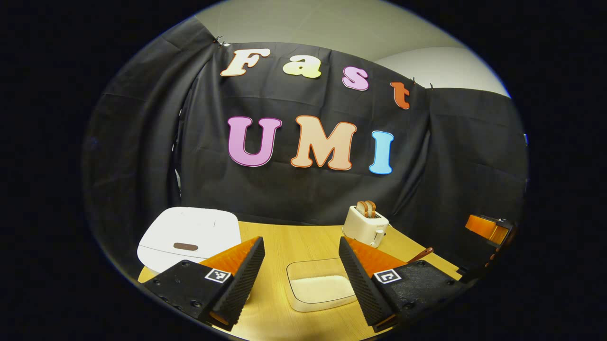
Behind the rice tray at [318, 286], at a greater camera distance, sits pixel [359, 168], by 46 centimetres.
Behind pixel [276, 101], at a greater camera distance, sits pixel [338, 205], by 12 centimetres.
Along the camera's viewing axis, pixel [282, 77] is 69 centimetres out.
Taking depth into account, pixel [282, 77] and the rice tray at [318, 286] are 107 centimetres apart.
